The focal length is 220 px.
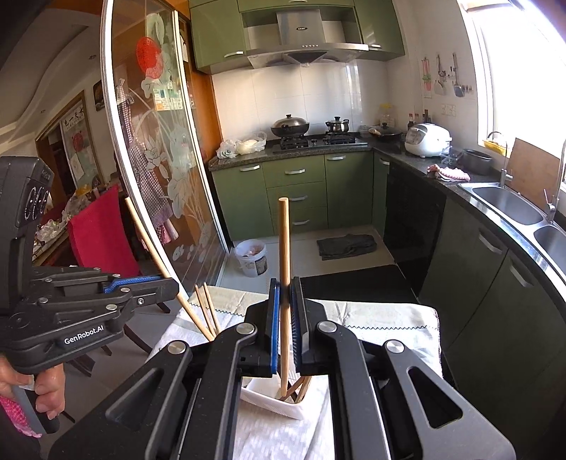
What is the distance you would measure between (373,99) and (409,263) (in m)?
1.624

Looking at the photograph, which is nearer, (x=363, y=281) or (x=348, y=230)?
(x=363, y=281)

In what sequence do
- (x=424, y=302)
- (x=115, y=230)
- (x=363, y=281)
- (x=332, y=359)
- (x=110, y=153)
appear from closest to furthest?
(x=332, y=359)
(x=115, y=230)
(x=424, y=302)
(x=363, y=281)
(x=110, y=153)

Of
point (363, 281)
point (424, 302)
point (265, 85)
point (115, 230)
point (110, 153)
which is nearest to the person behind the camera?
point (115, 230)

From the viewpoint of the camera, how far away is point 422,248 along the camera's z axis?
3.326 feet

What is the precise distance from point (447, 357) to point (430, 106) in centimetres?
176.1

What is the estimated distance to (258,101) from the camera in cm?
179.1

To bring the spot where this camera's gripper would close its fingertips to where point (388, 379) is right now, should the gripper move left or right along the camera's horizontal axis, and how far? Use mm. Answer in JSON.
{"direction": "right", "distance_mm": 37}

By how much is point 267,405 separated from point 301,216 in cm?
166.5

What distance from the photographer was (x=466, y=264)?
0.640m

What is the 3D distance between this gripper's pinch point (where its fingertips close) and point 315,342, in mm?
54

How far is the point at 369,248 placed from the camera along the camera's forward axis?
1700 mm

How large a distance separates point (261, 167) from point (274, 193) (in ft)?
0.769

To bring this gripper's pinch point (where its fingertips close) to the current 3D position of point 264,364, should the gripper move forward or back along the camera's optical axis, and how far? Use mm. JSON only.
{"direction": "back", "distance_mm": 62}

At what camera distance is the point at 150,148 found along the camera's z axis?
86.9 cm

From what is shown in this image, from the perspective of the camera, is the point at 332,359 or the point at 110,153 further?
the point at 110,153

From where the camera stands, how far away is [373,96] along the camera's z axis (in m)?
1.717

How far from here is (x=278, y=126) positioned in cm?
160.5

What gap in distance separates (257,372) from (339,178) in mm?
1712

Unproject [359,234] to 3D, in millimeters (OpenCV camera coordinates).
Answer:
(697, 10, 1858)

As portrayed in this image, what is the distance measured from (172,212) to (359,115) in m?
1.880

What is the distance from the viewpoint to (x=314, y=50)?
3.971ft

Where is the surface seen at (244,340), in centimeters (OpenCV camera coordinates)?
(-1.4, 4.0, 7.5)

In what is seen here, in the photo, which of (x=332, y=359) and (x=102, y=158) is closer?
(x=332, y=359)

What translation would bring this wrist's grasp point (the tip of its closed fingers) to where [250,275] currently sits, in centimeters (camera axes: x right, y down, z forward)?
(-23.7, 28.6, 152.4)

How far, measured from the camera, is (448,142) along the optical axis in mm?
1019

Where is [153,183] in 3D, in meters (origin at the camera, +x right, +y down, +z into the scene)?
(-0.613, -0.243, 0.900)
